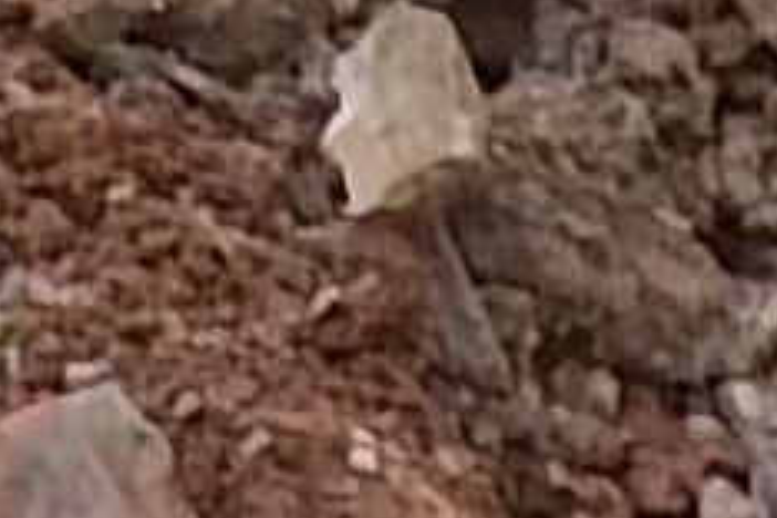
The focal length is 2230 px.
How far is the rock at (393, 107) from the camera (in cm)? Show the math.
Edges: (399, 0), (399, 206)
True span ≈ 7.1 cm
Span in pixels = 206 - 0 = 206 px
Distance = focal length × true span / span in pixels = 2230 × 7.1 / 206 = 76.9 cm
